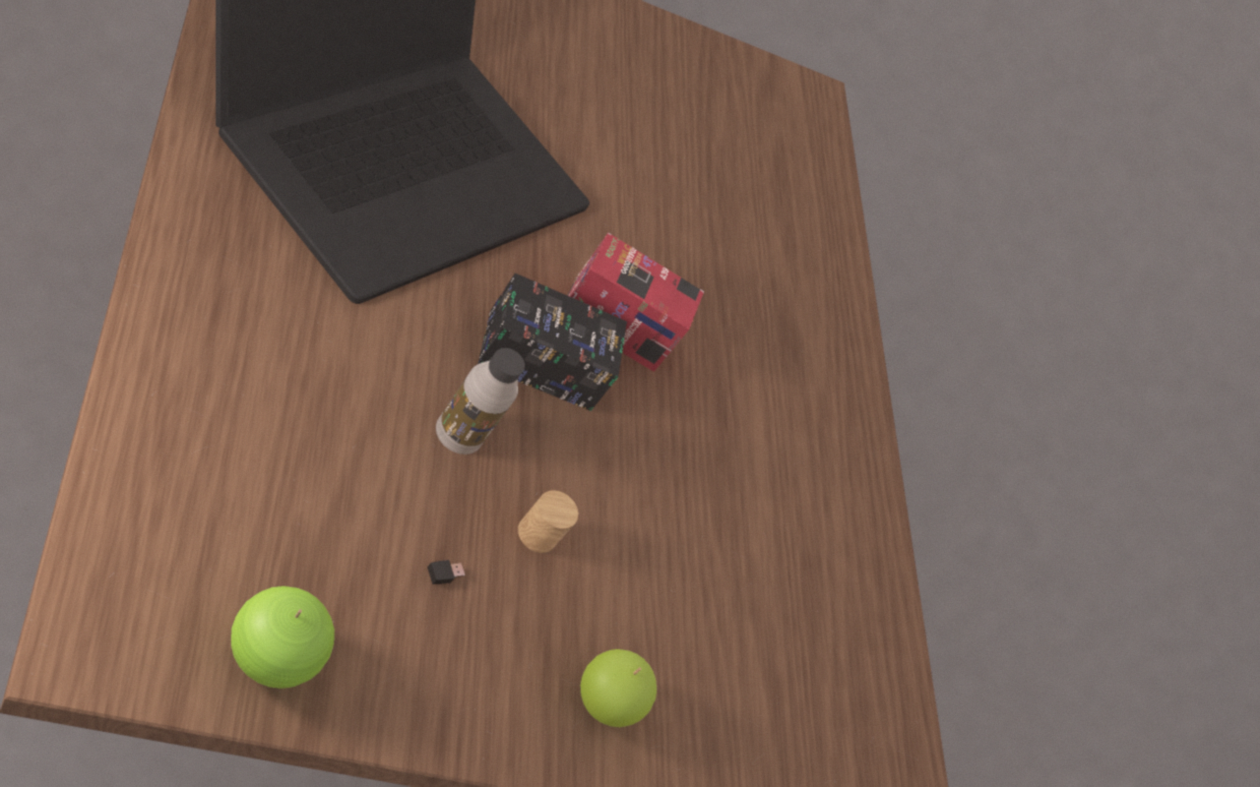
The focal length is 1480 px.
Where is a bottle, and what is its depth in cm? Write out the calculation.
Location: (480, 402)
Edge pixels: (460, 385), (502, 414)
Apparent span = √((502 - 460)² + (414 - 385)²) = 51 px
True span ≈ 4.7 cm
Depth = focal length · true span / apparent span = 1480 · 4.7 / 51 = 136.4 cm
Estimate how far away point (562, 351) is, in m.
1.453
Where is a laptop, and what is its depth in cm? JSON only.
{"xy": [380, 136], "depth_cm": 157.9}
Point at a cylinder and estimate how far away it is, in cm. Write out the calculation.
Location: (547, 521)
Edge pixels: (526, 546), (568, 497)
Apparent span = √((568 - 526)² + (546 - 497)²) = 65 px
True span ≈ 6.1 cm
Depth = focal length · true span / apparent span = 1480 · 6.1 / 65 = 138.9 cm
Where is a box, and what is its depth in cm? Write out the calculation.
Location: (638, 299)
Edge pixels: (581, 271), (684, 335)
Apparent span = √((684 - 581)² + (335 - 271)²) = 121 px
True span ≈ 12.6 cm
Depth = focal length · true span / apparent span = 1480 · 12.6 / 121 = 154.1 cm
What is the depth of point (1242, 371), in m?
3.365
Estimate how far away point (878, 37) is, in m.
3.447
